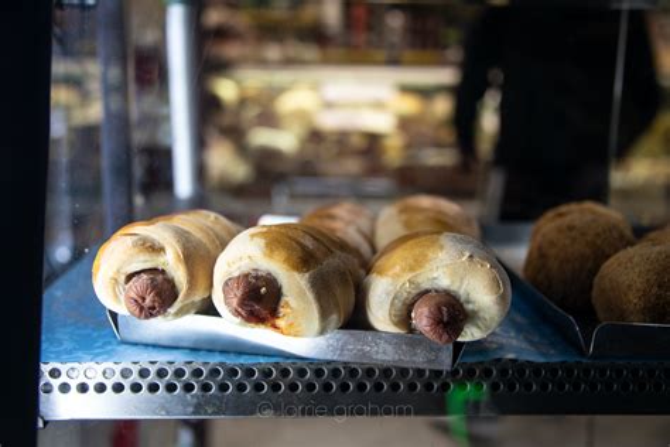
please estimate depth for the metal baking tray at (289, 345)
A. 90 centimetres
B. 25 centimetres
C. 39 centimetres
D. 59 centimetres
D. 59 centimetres
please estimate depth for pixel (267, 289)
A. 37 centimetres
B. 56 centimetres
B. 56 centimetres
please estimate depth for pixel (616, 347)
A. 294 centimetres
B. 173 centimetres
C. 59 centimetres
D. 101 centimetres
C. 59 centimetres
please estimate depth for pixel (642, 266)
A. 34 centimetres
B. 10 centimetres
C. 64 centimetres
D. 19 centimetres
C. 64 centimetres
please estimate depth for pixel (451, 313)
A. 56 centimetres
B. 30 centimetres
C. 103 centimetres
D. 16 centimetres
A. 56 centimetres
Measure how far the metal baking tray at (289, 345) and pixel (267, 289) are from each other.
A. 8 centimetres
B. 1 centimetre
C. 2 centimetres
D. 4 centimetres
D. 4 centimetres
